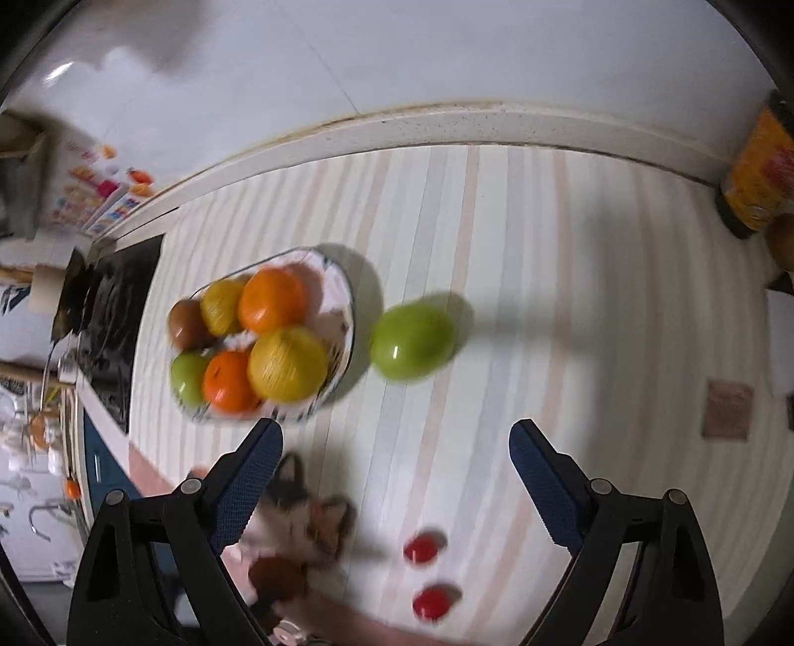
From the camera's angle, does the loose green apple head right if it's pushed away from the yellow fruit at (x=288, y=362)? yes
Is the loose green apple the wrong answer to 'which is more to the left in this image, the loose green apple or the brown fruit at (x=278, y=576)?' yes
A horizontal line sweeps up the photo from the bottom edge. Which of the brown fruit at (x=278, y=576) or the yellow fruit at (x=288, y=362) does it touch first? the brown fruit
If y counts upward from the bottom of the image, does max(y of the loose green apple, y of the brown fruit at (x=278, y=576)) equal the y of the loose green apple? yes
